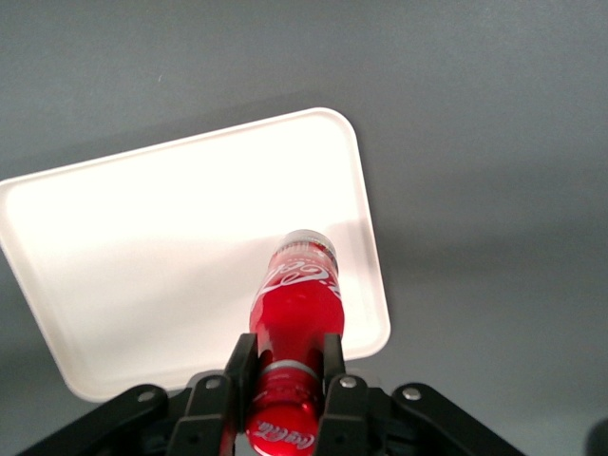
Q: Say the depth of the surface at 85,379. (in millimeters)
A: 424 millimeters
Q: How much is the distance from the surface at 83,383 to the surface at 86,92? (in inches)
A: 12.8 inches
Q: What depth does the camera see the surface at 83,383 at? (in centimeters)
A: 42.5 centimeters
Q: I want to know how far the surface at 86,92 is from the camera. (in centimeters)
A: 34.3 centimeters
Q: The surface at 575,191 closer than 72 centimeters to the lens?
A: yes
